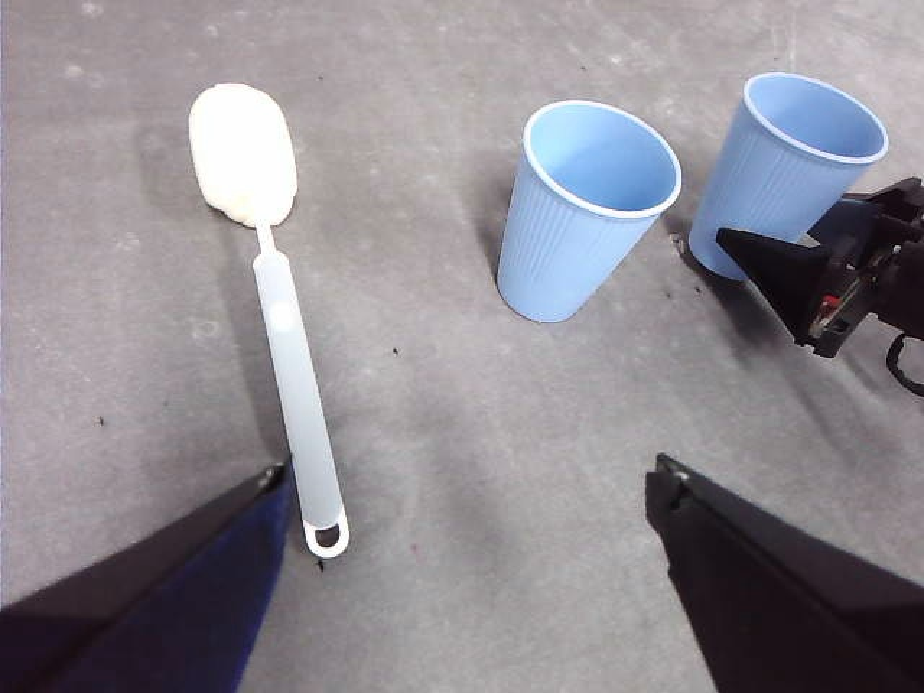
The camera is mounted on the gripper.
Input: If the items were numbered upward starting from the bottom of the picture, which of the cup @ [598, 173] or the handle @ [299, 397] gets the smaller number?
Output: the handle
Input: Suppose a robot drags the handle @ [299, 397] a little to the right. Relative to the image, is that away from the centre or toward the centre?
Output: toward the centre
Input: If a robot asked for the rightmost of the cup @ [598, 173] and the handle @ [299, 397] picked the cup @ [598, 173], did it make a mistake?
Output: no
